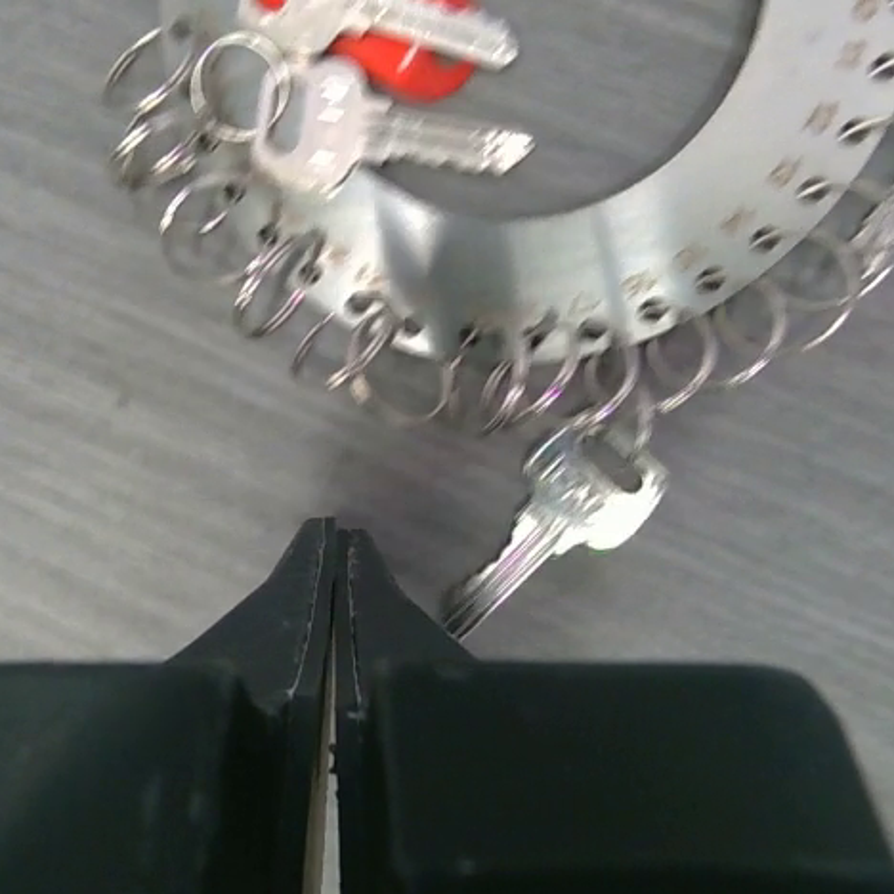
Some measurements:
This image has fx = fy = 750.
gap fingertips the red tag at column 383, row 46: 9.8 centimetres.
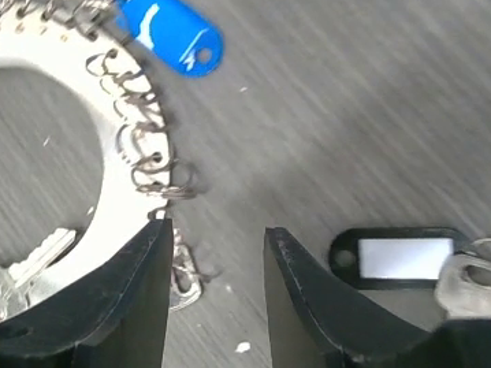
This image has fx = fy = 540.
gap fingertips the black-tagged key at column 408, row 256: 7.4 centimetres.
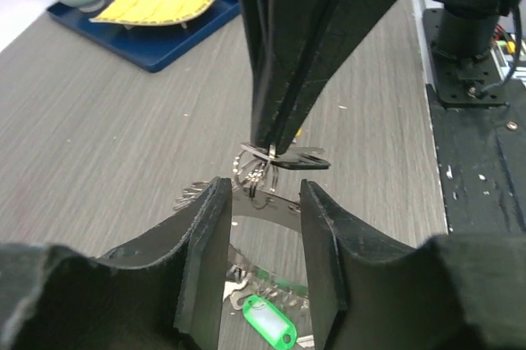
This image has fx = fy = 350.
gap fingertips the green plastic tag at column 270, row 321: 16.2 centimetres.
